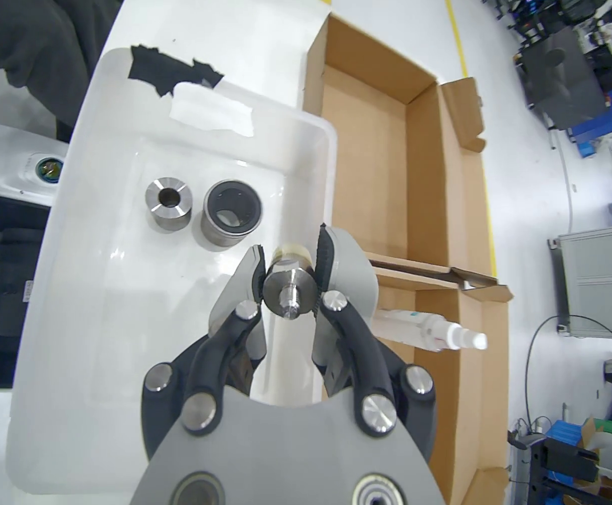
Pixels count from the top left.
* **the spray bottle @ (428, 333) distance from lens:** 254 mm
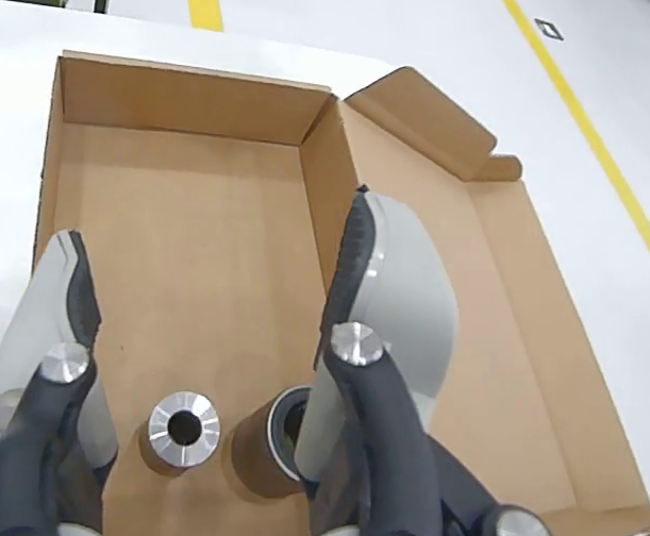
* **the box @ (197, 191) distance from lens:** 392 mm
